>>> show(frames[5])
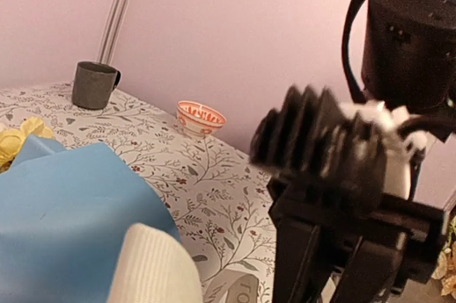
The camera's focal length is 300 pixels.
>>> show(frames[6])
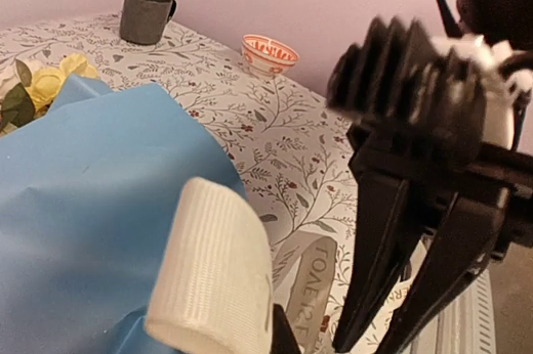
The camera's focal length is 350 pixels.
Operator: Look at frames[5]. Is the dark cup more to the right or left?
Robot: left
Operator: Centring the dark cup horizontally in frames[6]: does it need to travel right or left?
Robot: right
